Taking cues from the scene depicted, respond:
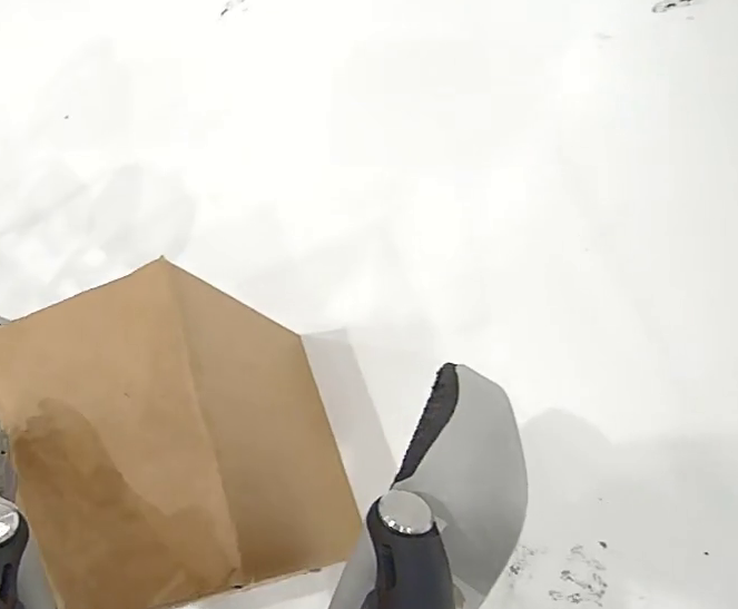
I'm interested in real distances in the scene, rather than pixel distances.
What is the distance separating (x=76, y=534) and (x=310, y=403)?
86mm

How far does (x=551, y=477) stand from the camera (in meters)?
0.161

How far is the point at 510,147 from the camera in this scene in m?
0.194

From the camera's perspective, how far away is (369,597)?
3.03 inches

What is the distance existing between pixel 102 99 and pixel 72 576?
269 mm

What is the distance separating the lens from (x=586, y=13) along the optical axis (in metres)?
0.198

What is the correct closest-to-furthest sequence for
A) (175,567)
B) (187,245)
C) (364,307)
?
1. (175,567)
2. (364,307)
3. (187,245)

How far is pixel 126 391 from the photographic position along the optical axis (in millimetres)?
115

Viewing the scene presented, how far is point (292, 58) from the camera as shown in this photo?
9.44 inches

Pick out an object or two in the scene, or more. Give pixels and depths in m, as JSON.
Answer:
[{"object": "carton", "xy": [155, 433], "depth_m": 0.112}]

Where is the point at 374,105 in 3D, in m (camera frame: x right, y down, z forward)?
(-0.001, -0.074, 0.218)

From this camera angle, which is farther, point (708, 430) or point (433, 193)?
point (433, 193)

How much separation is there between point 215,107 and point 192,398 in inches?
7.12

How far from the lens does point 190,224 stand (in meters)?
0.237

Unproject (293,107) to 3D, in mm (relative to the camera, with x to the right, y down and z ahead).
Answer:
(-34, -82, 232)

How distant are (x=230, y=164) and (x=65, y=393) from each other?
0.148m

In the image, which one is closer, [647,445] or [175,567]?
[175,567]

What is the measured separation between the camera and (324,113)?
0.226 metres
